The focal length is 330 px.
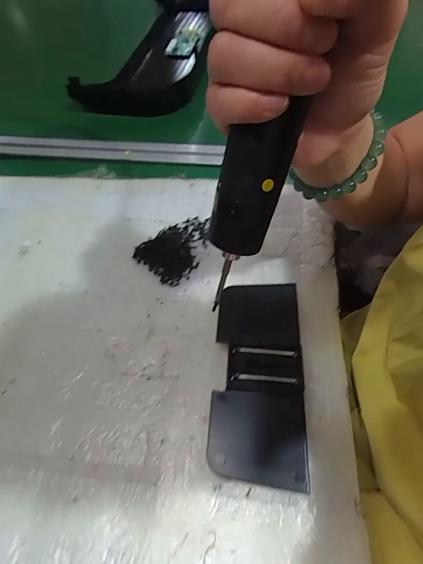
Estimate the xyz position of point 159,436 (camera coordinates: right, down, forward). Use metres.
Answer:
(-0.041, 0.123, 0.264)

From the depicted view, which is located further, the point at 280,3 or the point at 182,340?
the point at 182,340

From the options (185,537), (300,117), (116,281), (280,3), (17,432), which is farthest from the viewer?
(116,281)

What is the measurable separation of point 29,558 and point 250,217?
0.881 ft

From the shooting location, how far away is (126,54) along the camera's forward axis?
1.015 m

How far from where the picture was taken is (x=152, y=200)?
1.344ft

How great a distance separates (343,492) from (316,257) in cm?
21.1

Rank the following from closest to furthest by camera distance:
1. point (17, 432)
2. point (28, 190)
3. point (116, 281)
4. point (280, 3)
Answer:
point (280, 3)
point (17, 432)
point (116, 281)
point (28, 190)

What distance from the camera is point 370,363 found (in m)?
0.303

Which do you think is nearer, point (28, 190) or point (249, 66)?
point (249, 66)

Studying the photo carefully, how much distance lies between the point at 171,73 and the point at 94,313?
564mm

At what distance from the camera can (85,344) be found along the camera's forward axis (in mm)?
311

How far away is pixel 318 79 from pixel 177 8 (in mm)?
1082

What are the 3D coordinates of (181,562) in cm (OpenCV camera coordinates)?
(-2.0, 18.7, 22.1)

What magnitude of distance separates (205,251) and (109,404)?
0.178 m

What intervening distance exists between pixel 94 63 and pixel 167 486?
1171 millimetres

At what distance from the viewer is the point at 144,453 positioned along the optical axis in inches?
10.18

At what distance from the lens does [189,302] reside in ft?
1.092

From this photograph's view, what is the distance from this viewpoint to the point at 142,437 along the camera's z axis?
0.867ft

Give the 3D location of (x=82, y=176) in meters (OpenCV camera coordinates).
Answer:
(-0.169, -0.138, 0.439)

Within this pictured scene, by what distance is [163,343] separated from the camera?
1.011ft

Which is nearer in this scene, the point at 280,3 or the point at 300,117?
the point at 280,3

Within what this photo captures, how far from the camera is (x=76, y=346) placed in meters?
0.311
